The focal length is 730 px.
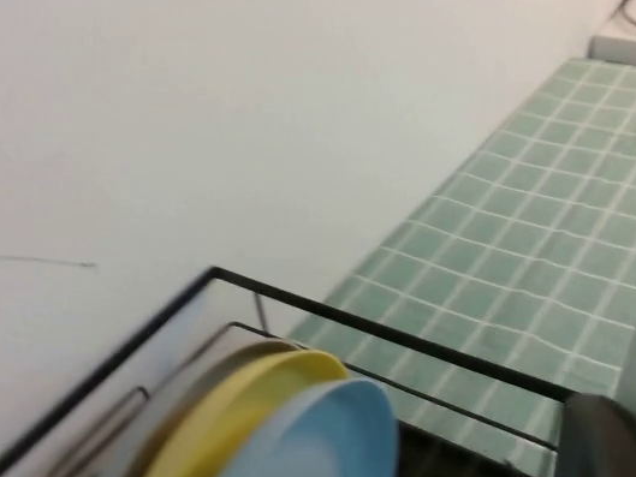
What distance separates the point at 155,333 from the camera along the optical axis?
51.9 cm

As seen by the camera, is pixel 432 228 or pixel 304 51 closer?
pixel 304 51

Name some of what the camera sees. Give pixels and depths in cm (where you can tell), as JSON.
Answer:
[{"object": "sky-blue plate", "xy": [307, 475]}, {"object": "white wall", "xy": [259, 113], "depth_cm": 53.3}, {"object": "yellow plate", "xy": [223, 439]}]

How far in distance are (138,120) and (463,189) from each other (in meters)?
0.467

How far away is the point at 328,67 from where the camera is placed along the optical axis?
22.86 inches

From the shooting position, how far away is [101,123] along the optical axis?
43.1cm

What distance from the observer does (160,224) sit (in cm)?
49.0

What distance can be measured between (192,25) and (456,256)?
376 mm

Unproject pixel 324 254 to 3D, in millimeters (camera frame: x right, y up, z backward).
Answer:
(5, -14, -656)

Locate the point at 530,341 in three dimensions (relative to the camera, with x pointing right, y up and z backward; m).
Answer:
(0.182, -0.089, -0.620)

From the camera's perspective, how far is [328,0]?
556mm

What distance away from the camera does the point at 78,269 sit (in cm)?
45.0

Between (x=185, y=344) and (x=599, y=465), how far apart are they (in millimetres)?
477

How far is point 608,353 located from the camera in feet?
1.953

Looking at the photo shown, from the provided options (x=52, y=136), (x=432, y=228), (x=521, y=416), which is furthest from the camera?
(x=432, y=228)

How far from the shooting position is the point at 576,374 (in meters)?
0.582

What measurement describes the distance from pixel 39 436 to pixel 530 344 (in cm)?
38.9

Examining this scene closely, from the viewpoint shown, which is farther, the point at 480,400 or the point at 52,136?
the point at 480,400
